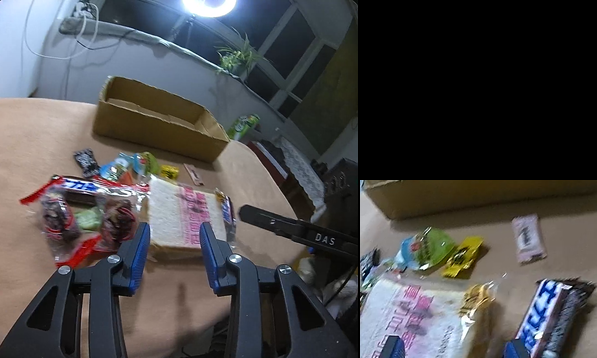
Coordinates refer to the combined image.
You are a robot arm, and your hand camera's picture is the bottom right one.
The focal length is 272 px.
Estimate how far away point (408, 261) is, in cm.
26.3
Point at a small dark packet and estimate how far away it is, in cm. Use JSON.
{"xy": [369, 262], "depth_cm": 30.4}
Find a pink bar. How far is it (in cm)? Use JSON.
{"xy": [527, 240], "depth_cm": 22.2}
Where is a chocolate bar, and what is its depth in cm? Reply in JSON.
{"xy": [556, 319], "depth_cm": 15.3}
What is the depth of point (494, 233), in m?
0.248
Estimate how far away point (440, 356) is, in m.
0.157
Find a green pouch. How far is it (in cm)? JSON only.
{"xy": [429, 246], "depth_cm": 25.7}
